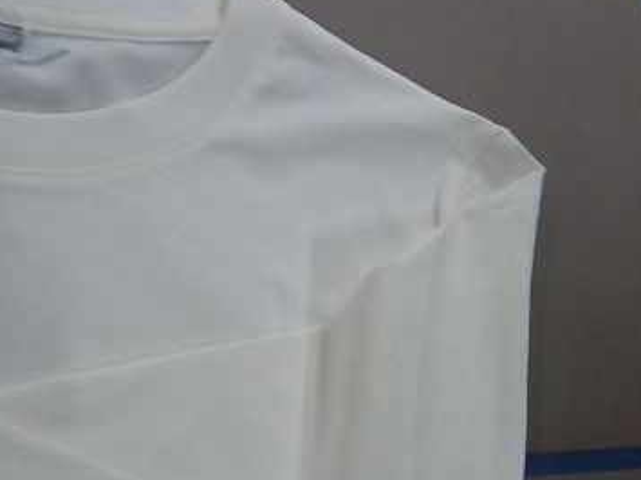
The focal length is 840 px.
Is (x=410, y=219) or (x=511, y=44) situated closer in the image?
(x=410, y=219)

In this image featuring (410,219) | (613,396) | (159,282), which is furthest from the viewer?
(613,396)

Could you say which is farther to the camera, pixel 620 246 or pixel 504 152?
pixel 620 246

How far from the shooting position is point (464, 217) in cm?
37.2

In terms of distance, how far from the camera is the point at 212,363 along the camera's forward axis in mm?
301

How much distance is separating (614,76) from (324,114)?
18.0cm

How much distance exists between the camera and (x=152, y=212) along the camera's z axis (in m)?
0.306

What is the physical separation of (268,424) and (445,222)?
0.122 m

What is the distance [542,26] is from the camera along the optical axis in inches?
16.88

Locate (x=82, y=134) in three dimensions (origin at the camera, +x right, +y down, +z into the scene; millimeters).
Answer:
(-86, -38, 302)

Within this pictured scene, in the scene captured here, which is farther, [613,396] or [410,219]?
[613,396]

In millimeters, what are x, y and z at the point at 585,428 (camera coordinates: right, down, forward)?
(118, 84, 372)

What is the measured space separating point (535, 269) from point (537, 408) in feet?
0.208

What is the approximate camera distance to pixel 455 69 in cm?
39.5

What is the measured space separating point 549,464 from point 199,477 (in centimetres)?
15.7

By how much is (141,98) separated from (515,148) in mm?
170

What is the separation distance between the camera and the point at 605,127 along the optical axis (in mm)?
431

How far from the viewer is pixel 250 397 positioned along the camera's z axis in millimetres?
304

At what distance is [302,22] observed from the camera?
358 mm

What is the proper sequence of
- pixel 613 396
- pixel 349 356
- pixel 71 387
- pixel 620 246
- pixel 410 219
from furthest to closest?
pixel 620 246 > pixel 613 396 > pixel 410 219 > pixel 349 356 > pixel 71 387

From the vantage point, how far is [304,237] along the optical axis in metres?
0.333

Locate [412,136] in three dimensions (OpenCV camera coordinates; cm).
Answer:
(4.0, -4.5, 37.0)

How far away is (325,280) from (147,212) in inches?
2.96
